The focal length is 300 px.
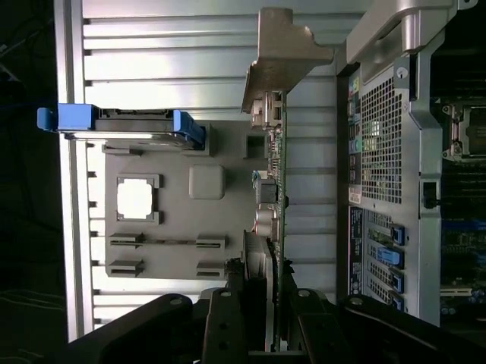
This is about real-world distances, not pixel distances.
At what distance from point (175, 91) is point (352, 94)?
220 mm

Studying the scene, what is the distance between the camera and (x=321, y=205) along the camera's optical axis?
387 mm

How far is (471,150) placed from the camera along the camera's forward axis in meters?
0.36

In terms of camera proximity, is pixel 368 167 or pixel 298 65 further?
pixel 368 167

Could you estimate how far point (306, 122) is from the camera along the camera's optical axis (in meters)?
0.38

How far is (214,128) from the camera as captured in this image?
14.98 inches

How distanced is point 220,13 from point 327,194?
10.65 inches

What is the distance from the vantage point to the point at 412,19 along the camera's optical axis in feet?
0.73

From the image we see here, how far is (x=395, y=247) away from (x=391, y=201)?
40 mm

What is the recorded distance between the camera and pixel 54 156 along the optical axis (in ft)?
4.05

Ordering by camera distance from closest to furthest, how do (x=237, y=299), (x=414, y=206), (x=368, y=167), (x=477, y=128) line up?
(x=237, y=299), (x=414, y=206), (x=368, y=167), (x=477, y=128)

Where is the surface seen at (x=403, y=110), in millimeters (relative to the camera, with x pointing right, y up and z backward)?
(131, 61, -240)

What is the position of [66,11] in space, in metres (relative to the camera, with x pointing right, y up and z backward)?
(-0.230, 0.229, -0.387)

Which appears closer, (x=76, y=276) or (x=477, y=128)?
(x=477, y=128)

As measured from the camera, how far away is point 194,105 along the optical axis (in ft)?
1.27

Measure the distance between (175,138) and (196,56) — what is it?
0.18 metres

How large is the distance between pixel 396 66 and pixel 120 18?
34.2 centimetres

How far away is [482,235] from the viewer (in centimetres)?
36.9

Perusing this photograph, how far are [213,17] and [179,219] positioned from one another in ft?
0.86

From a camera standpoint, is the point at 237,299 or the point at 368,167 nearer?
the point at 237,299

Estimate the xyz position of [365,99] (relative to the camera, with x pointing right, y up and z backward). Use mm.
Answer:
(131, 93, -317)

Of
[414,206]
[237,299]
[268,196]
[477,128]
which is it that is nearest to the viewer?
[237,299]

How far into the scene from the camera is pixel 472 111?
1.179ft
